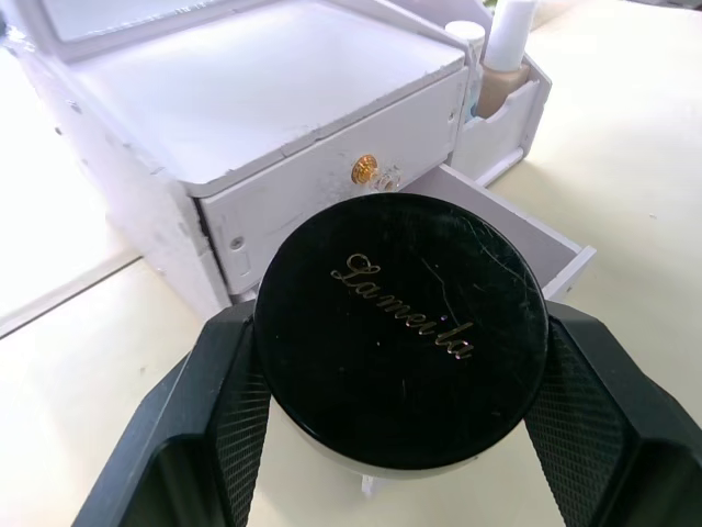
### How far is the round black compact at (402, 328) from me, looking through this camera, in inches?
Around 3.0in.

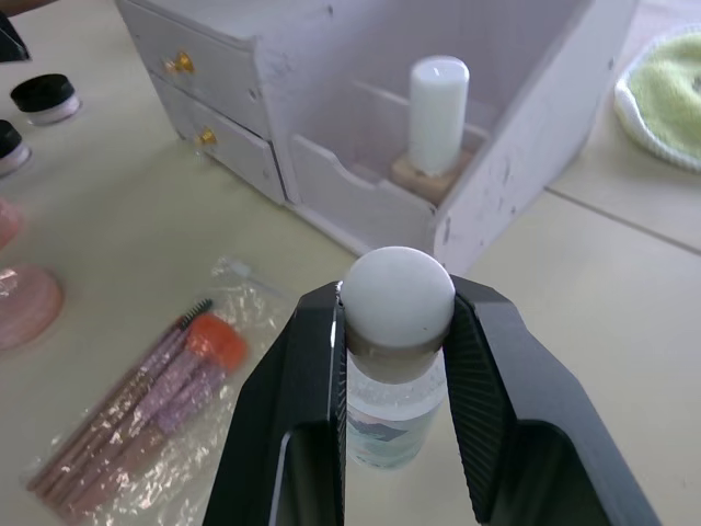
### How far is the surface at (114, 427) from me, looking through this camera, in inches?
Around 8.2in.

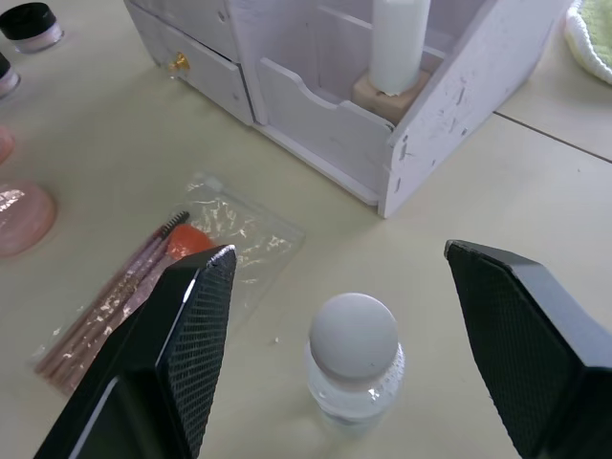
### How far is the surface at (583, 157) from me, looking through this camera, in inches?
Around 9.7in.

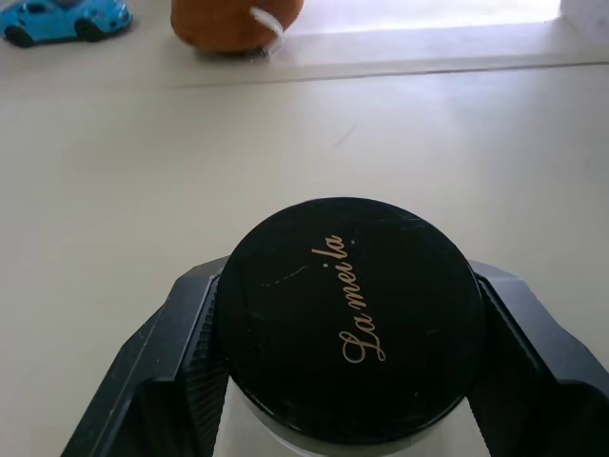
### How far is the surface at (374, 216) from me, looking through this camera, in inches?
Around 3.1in.

